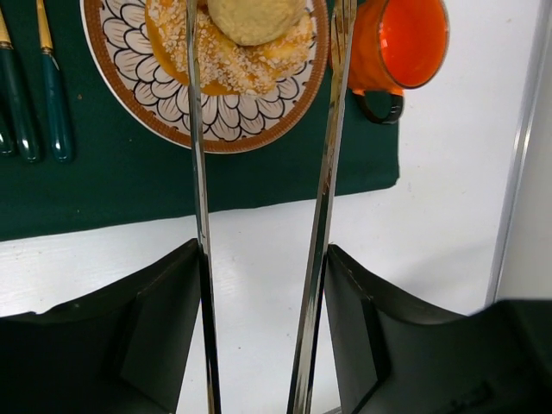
1. The orange cup at (410,39) is how far from the camera, in m?
0.336 meters
2. The patterned plate at (216,129) is how far from the camera, in m?
0.309 meters
3. Point (256,134) is how far from the camera, in m?
0.318 meters
4. The round roll at (257,15) is how far from the camera, in m?
0.211 meters
5. The dark green cloth at (130,181) is how far from the camera, in m?
0.302 meters
6. Point (246,377) is how far from the camera, in m?
0.425 meters
7. Could you check if point (474,29) is closer to the camera than 0.2 meters? Return a boolean.
false
8. is point (374,259) nearer to camera compared to point (85,91)
Return a boolean.
false
